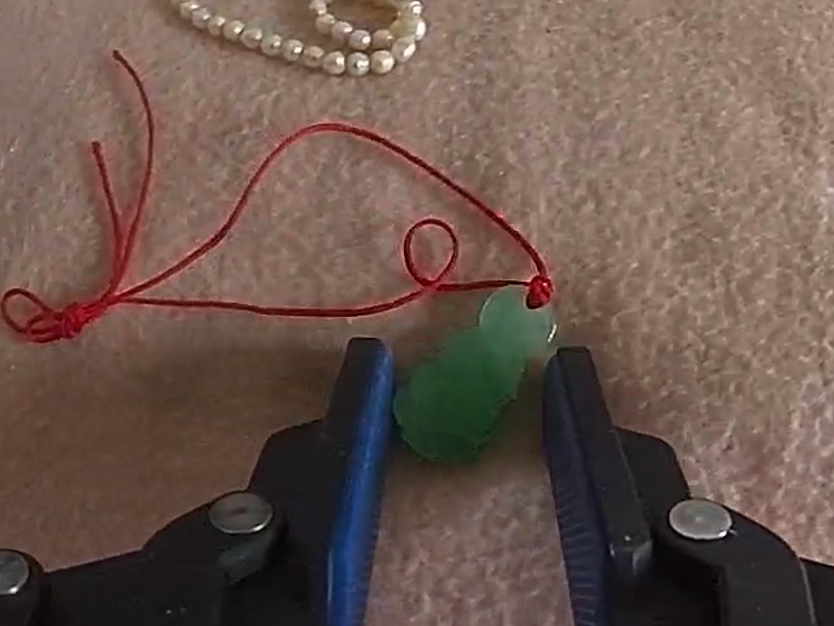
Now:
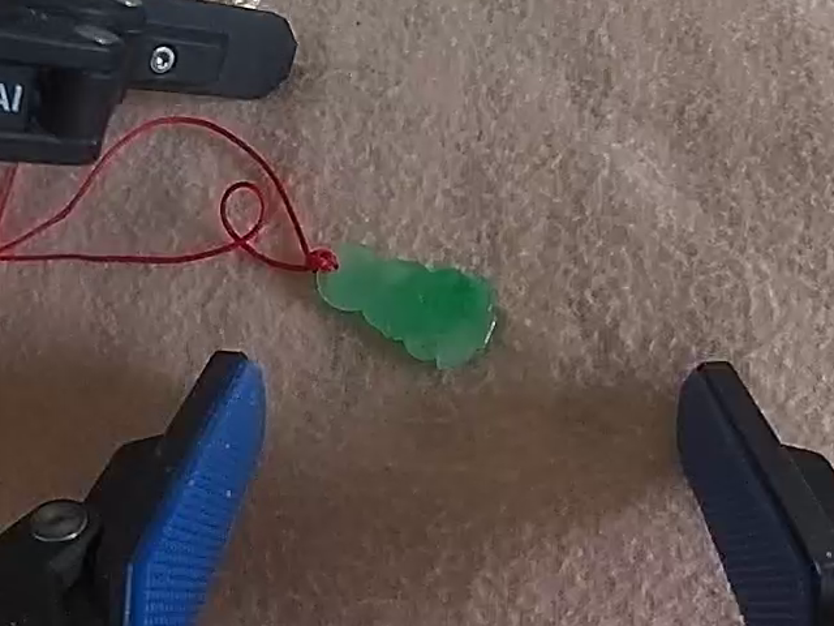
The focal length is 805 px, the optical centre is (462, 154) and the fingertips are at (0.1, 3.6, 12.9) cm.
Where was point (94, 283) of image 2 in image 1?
[275, 339]
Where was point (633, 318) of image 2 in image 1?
out of view
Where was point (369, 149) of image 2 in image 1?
[585, 181]
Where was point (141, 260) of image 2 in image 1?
[333, 313]
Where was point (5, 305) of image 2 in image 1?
[153, 356]
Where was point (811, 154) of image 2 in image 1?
out of view
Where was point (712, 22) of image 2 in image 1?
out of view
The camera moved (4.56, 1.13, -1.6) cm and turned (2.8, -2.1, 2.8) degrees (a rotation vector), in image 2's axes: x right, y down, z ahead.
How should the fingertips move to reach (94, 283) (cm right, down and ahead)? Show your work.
Same point in image 1: (275, 339)
Lens distortion: too large to triangulate
Estimated depth ≈ 14.1 cm
Right of the camera ≈ -7.0 cm
Down from the camera ≈ 2.5 cm
Offset = (right, down, depth) - fingertips = (-7.0, 2.5, 14.1) - (0.1, 3.6, 12.9) = (-7.1, -1.1, 1.2) cm
Is that point where the fingertips would close? no
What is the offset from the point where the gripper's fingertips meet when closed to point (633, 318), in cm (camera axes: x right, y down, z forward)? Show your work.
Same point in image 1: out of view, so can't triangulate
Estimated depth ≈ 13.1 cm
Right of the camera ≈ 2.9 cm
Down from the camera ≈ 2.8 cm
Offset = (right, down, depth) - fingertips = (2.9, 2.8, 13.1) - (0.1, 3.6, 12.9) = (2.8, -0.8, 0.2) cm
Is that point where the fingertips would close? maybe
